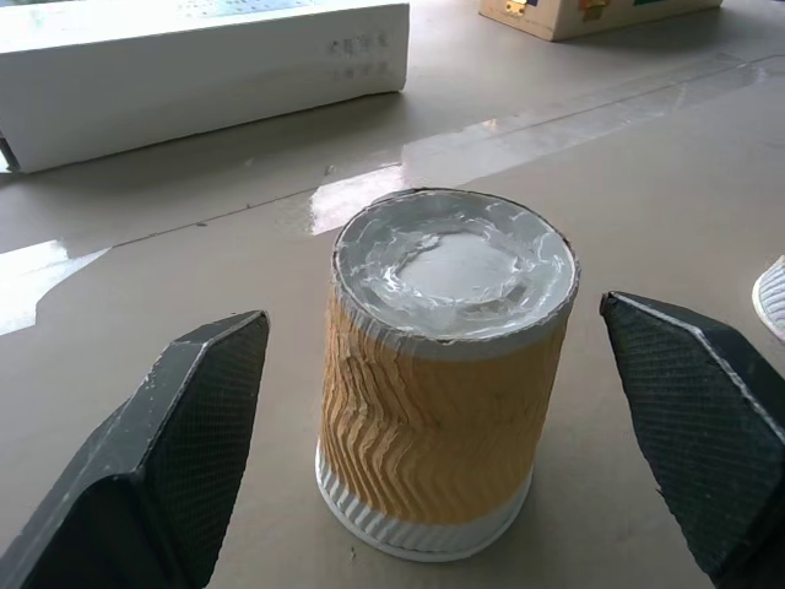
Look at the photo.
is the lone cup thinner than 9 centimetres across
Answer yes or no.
yes

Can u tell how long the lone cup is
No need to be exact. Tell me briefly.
Roughly 10 centimetres at its longest.

